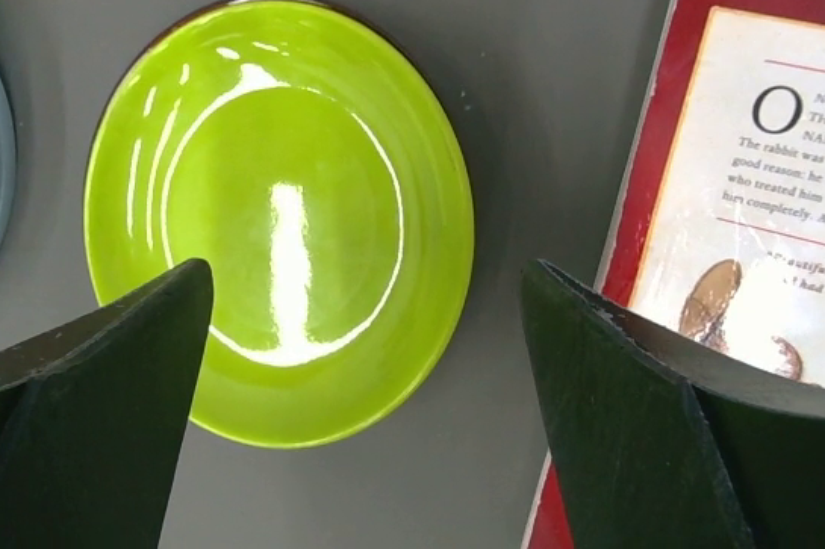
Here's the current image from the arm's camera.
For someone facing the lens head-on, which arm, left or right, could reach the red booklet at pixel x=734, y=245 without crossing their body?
Left.

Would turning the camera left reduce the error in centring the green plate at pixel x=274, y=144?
Yes.

